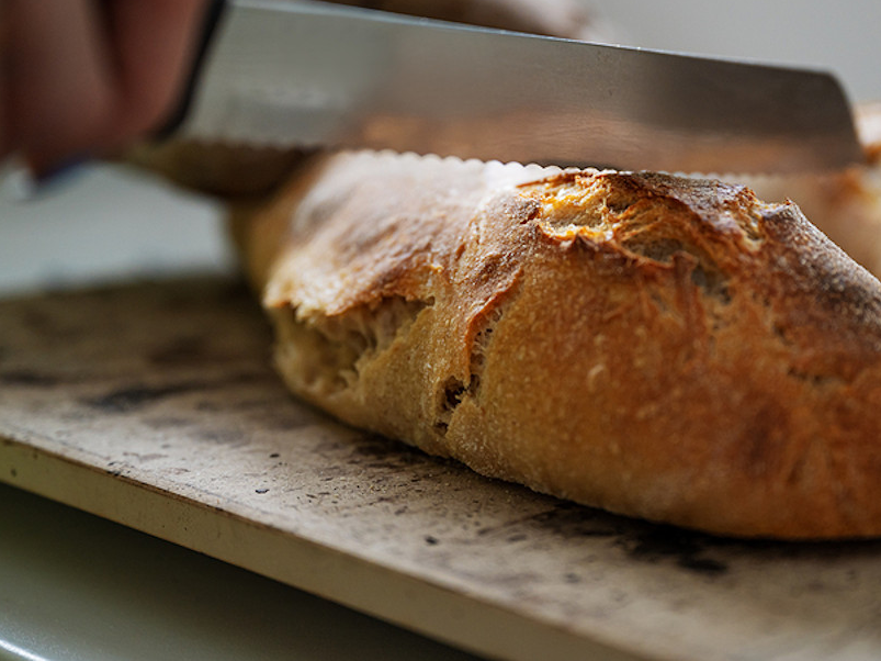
How wide is the bread knife, for grasping purposes? Roughly is fine. Don't use digits.
Answer:
Thirty-six millimetres.
Range to the bread knife? Roughly is fine. Don't use digits.
Answer:
Five hundred thirteen millimetres.
